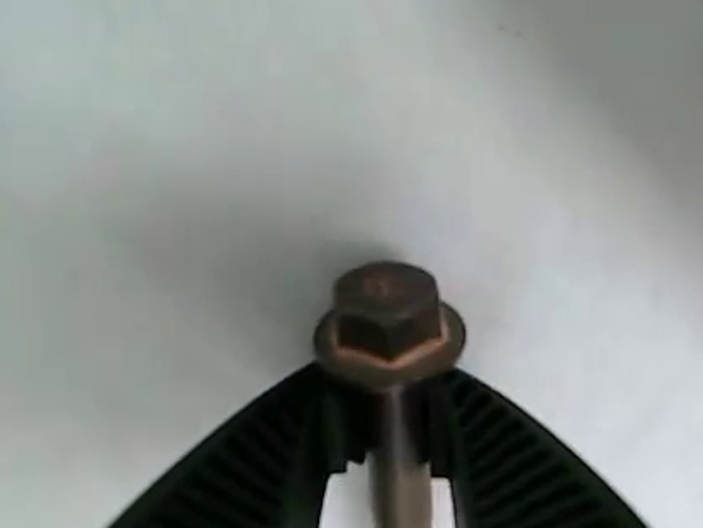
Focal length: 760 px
distance camera to point (481, 311) - 13.5 centimetres
the bolt located at (389, 328) → point (340, 369) length - 1.1 centimetres
the bolt located at (389, 328) depth estimate - 11.3 centimetres
point (304, 282) depth value - 13.3 centimetres
